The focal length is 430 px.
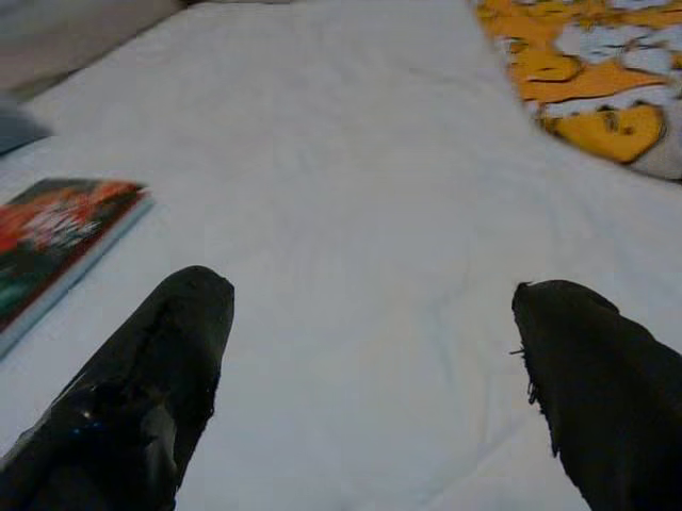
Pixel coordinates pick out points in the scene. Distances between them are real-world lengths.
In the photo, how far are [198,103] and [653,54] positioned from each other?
0.64m

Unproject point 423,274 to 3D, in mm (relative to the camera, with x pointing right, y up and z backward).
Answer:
(66, -16, -341)

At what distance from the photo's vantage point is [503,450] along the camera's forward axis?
9.47 inches

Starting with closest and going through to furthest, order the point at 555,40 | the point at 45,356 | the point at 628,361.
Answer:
the point at 628,361 < the point at 45,356 < the point at 555,40

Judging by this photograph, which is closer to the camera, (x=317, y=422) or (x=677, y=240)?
(x=317, y=422)

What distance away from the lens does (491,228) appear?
14.79 inches

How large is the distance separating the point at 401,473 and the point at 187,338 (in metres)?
0.20

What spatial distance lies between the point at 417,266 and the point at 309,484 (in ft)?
0.59

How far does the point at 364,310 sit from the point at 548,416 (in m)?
0.23

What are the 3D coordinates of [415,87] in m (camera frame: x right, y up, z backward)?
(0.108, 0.235, -0.613)

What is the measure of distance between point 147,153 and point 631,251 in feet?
1.69

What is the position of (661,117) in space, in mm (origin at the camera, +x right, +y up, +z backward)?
(323, 137, -433)

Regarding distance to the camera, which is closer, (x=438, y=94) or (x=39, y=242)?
(x=39, y=242)

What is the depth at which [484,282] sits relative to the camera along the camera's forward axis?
1.080 ft

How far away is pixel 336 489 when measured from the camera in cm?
23.6

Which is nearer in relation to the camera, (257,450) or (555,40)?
(257,450)

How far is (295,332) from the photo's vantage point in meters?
0.31

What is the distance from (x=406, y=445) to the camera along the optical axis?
0.810 ft

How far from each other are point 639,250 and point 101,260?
1.477ft

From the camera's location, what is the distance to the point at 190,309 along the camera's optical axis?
8.0 centimetres

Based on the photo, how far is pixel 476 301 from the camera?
12.46 inches

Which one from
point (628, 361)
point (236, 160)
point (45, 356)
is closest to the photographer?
point (628, 361)

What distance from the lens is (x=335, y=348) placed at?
0.973 feet
